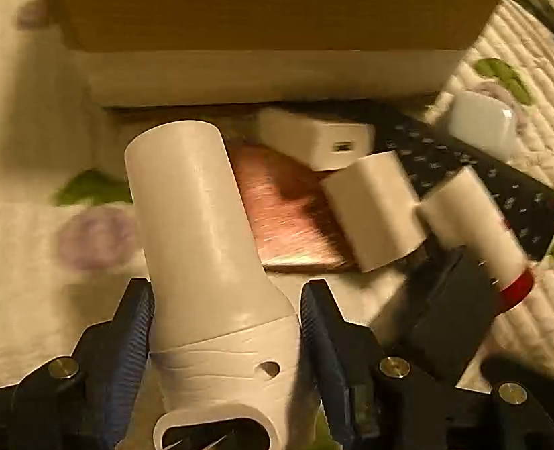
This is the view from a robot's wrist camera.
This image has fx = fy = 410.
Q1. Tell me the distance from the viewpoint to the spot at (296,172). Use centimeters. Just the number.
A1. 22.0

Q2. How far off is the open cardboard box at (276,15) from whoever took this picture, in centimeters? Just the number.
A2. 16.3

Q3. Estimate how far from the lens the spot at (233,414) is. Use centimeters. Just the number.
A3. 8.2

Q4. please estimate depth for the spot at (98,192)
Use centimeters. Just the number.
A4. 20.7

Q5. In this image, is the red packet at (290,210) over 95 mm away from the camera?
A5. Yes

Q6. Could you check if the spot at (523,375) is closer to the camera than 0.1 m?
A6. No

